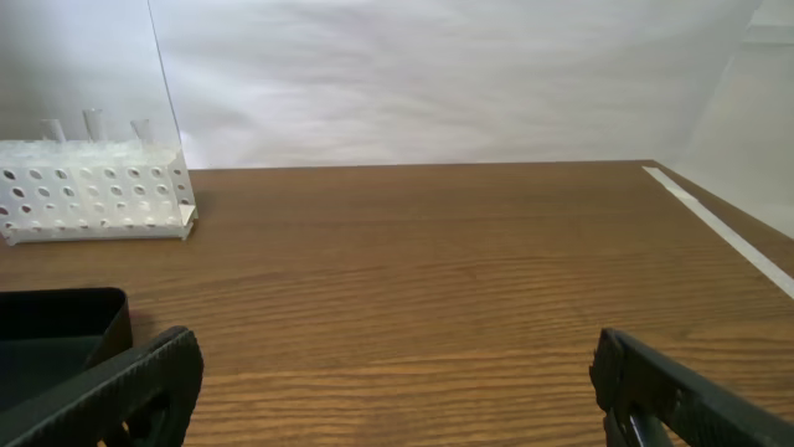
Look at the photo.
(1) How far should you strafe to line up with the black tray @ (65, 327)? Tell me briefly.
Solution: 268 millimetres to the left, approximately.
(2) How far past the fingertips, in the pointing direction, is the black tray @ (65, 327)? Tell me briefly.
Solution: Approximately 132 millimetres.
